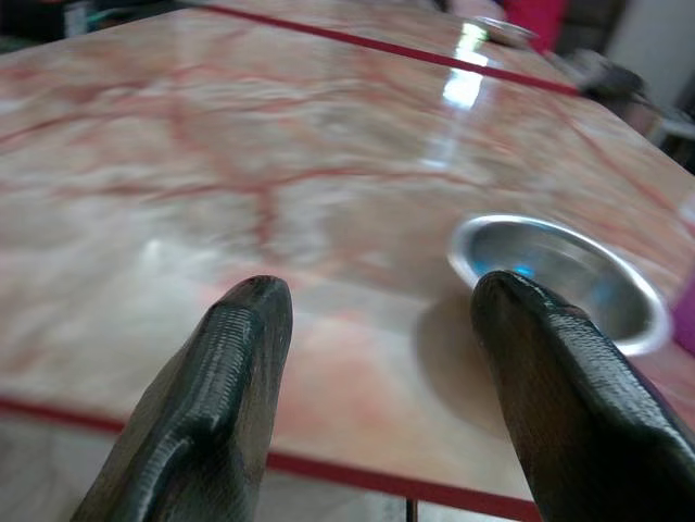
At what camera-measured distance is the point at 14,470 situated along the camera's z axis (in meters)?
0.843

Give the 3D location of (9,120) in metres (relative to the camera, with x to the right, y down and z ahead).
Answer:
(-0.298, -0.124, 0.378)

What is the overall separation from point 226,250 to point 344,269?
0.244 ft

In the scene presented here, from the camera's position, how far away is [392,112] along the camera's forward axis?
570mm

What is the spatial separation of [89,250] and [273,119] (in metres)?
0.275

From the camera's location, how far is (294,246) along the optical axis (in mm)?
286

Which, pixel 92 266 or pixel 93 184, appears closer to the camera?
pixel 92 266

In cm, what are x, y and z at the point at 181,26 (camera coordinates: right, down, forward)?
(-32.6, -45.2, 83.4)

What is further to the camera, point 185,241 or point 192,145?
point 192,145

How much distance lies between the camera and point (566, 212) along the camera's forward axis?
418 mm

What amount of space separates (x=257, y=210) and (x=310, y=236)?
4.7 cm

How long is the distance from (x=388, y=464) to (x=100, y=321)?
15.3 cm

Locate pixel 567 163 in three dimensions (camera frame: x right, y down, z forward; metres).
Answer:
(0.268, -0.123, 0.543)

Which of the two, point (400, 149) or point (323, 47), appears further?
point (323, 47)

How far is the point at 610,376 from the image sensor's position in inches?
2.36

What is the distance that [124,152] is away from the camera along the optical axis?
14.24 inches

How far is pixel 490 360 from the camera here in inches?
3.81

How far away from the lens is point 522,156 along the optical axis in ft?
1.750

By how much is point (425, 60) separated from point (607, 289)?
804 millimetres

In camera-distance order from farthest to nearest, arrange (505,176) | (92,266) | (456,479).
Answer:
(505,176)
(92,266)
(456,479)

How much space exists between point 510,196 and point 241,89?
0.350m

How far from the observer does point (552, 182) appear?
0.478m

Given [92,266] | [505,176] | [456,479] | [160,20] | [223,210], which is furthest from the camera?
[160,20]
